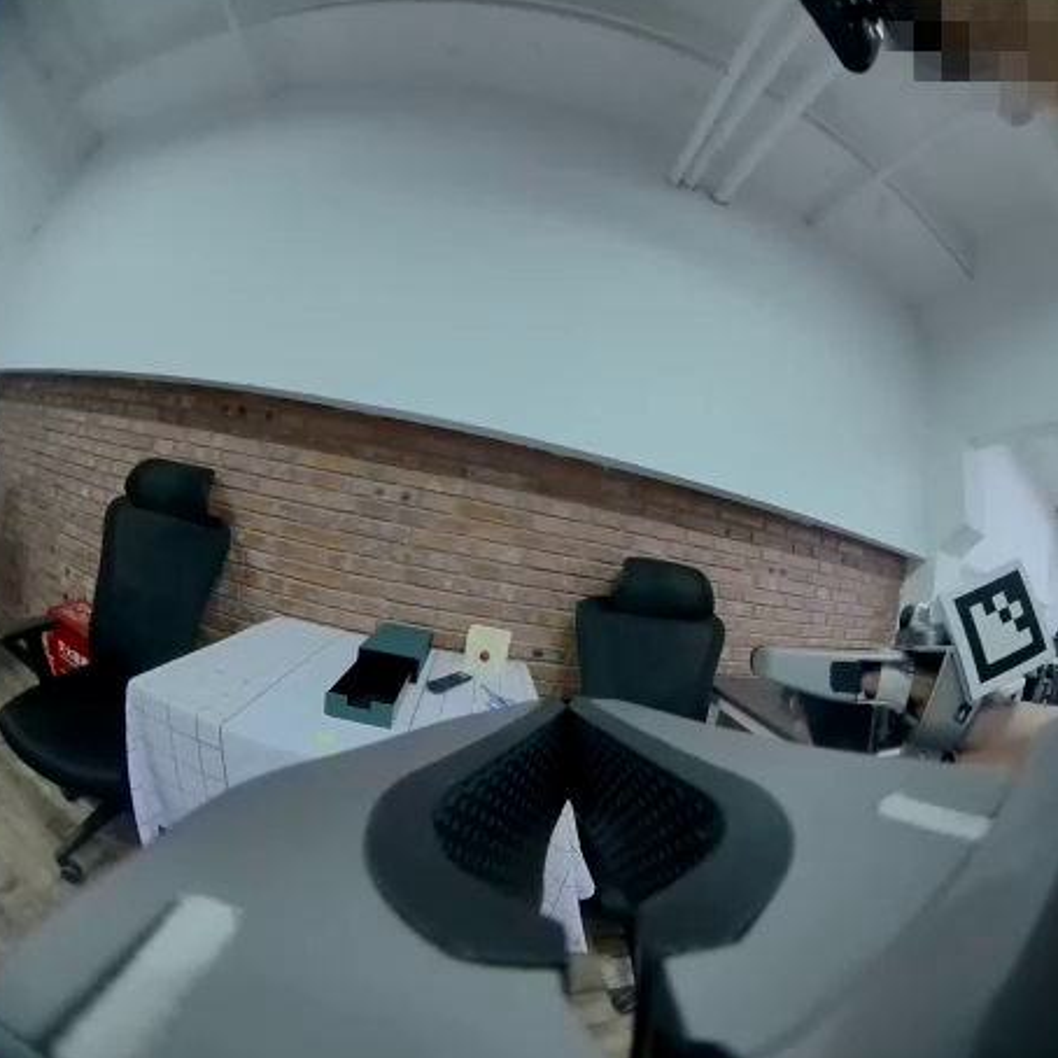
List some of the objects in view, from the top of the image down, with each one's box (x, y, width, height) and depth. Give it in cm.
black office chair: [576, 557, 149, 163]; 103.7 cm
dark green box: [324, 625, 109, 104]; 74.6 cm
beige card: [464, 625, 46, 53]; 91.9 cm

